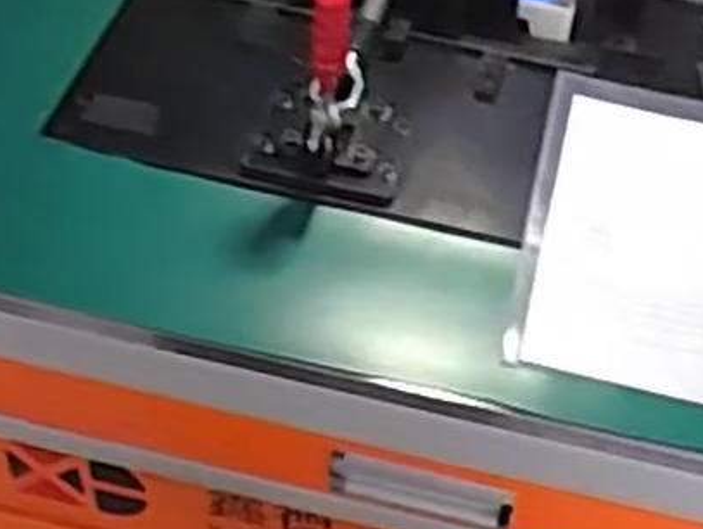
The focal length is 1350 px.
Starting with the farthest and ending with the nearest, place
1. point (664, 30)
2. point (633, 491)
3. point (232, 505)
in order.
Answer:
point (232, 505) → point (664, 30) → point (633, 491)

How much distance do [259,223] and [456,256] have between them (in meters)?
0.112

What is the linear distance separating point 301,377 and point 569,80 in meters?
0.266

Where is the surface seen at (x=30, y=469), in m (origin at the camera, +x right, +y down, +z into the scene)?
(-0.260, 0.166, 1.119)

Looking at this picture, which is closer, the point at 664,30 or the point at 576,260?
the point at 576,260

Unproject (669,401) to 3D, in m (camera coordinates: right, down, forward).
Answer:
(0.165, 0.071, 0.690)

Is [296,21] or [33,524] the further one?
[33,524]

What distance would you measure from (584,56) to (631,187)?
110 mm

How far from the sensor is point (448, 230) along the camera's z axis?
756 mm

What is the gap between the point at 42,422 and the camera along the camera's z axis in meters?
0.807

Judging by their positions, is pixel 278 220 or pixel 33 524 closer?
pixel 278 220

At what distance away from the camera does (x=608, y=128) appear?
810 mm

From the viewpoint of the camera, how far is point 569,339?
0.716 m

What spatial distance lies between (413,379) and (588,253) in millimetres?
129

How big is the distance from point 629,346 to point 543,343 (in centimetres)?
4.7

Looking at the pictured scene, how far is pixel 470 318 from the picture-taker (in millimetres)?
728

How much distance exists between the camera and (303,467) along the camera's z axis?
770 mm

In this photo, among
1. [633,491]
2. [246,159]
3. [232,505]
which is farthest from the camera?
[232,505]

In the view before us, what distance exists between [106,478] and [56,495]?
0.225ft

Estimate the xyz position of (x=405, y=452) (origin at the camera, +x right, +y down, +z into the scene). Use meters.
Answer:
(0.029, 0.102, 0.736)

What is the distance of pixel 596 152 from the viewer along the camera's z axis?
796mm

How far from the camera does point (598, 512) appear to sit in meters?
0.734

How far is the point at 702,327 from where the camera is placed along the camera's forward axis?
722 millimetres
